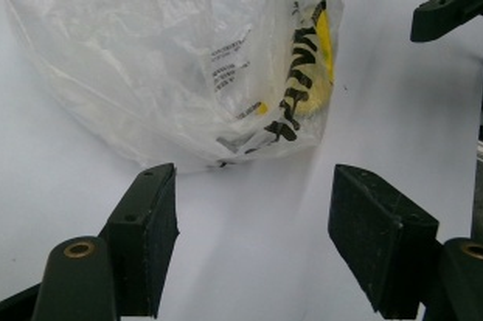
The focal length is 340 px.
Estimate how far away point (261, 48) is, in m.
0.217
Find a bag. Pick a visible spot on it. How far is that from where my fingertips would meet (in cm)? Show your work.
Where the fingertips would meet: at (250, 192), depth ≈ 11.2 cm
Bag: at (191, 78), depth ≈ 19.6 cm
Forward = object depth − fingertip depth = 19.6 − 11.2 = 8.4 cm
Right of the fingertips ≈ -2.7 cm
Down from the fingertips ≈ -6.5 cm
Distance = √(forward² + right² + down²) = √(8.4² + (-2.7)² + (-6.5)²) = 11.0 cm
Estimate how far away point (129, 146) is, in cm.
19.8
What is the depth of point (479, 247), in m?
0.070
